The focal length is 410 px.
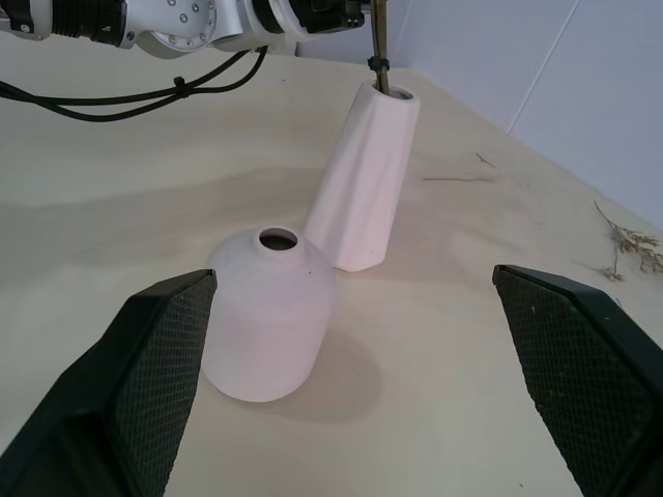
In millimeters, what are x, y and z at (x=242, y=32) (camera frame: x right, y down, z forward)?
(-59, -155, 294)

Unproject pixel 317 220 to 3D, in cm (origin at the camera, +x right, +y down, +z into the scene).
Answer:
(-0.6, -2.2, 33.2)

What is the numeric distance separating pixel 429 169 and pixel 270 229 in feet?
1.260

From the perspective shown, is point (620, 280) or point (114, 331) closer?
point (114, 331)

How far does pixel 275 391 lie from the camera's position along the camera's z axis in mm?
227

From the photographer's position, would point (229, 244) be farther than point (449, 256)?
No

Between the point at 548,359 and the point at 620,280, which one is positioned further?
the point at 620,280

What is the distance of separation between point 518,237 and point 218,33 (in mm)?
367

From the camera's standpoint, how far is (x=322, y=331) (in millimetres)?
222

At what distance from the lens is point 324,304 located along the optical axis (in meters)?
0.211

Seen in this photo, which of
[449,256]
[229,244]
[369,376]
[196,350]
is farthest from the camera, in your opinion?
[449,256]

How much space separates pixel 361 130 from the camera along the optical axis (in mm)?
286

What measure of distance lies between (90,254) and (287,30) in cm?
21.4

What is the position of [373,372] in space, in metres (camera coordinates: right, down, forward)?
(0.033, 0.084, 0.273)

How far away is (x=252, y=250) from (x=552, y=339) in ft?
0.487

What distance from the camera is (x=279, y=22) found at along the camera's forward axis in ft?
0.917

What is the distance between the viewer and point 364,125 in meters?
0.283

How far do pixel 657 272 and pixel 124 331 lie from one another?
0.580 m

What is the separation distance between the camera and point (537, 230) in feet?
1.584

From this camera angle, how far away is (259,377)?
0.715ft

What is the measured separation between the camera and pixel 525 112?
2.427ft

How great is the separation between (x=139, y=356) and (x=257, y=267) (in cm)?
13.5

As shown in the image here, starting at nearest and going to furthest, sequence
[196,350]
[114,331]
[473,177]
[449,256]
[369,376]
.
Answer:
[114,331] → [196,350] → [369,376] → [449,256] → [473,177]
